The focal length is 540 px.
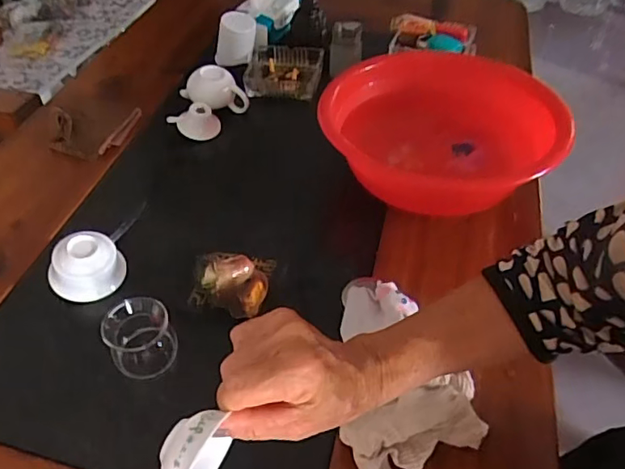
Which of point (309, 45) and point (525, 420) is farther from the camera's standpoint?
point (309, 45)

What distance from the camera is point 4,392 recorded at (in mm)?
500

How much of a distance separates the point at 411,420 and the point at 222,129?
534 mm

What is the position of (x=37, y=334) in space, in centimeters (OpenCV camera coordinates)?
(-29.1, 10.6, 55.2)

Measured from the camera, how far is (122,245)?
656mm

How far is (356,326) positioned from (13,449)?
0.341 metres

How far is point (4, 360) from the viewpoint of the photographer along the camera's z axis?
52.1 cm

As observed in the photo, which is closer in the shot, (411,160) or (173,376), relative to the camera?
(173,376)

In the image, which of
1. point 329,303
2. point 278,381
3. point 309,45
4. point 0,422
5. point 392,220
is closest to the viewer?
point 278,381

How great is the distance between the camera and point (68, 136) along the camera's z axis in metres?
0.770

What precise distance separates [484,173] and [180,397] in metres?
0.464

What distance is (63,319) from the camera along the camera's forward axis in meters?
0.573

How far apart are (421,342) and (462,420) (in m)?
0.159

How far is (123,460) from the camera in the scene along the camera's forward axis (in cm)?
46.5

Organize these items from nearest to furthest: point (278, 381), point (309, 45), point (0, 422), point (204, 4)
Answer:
1. point (278, 381)
2. point (0, 422)
3. point (309, 45)
4. point (204, 4)

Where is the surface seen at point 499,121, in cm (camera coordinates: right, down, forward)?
(24.6, -14.9, 73.1)

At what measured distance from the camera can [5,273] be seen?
61.1 centimetres

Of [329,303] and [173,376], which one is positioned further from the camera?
[329,303]

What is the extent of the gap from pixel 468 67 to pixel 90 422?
0.644 m

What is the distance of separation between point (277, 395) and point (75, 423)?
0.941ft

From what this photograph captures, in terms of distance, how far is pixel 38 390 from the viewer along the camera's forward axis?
0.506 m

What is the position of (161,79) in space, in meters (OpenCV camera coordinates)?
(-0.253, -0.259, 0.884)

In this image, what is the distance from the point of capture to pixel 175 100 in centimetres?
86.7
